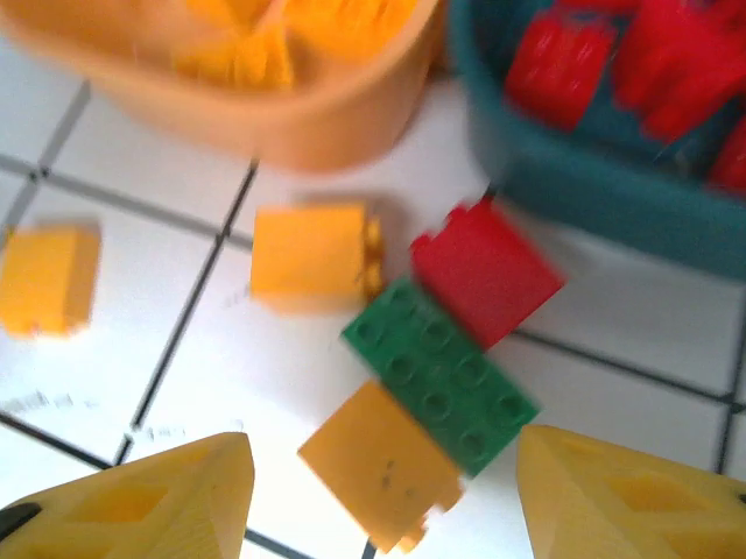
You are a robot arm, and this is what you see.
The left/right gap between the gripper fingers and the teal container at <602, 179> measures 6 cm right.
Along the tool axis, the yellow brick at <387, 472> sits beyond the tool tip by 3 cm.
In the wrist view, the vertical jog that puts the tool tip in line with the teal container at <602, 179> is 4 cm up.
The gripper's vertical error to the yellow brick at <387, 472>, expressed in its own frame, is 4 cm down.
Measured along the approach axis, the fingertips are short of the green brick at <431, 366> by 5 cm.
